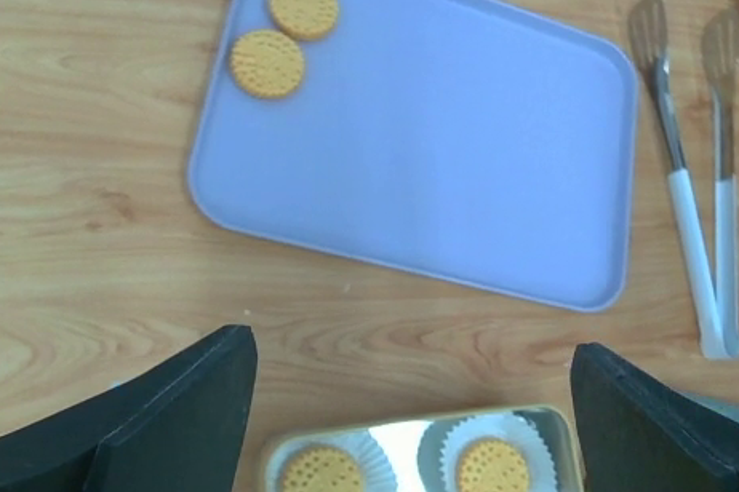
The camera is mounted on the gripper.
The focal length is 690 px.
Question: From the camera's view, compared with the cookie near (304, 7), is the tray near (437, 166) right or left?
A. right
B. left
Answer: A

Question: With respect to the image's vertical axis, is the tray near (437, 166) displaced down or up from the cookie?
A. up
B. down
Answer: B

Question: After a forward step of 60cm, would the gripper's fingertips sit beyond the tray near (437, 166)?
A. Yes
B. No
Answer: A

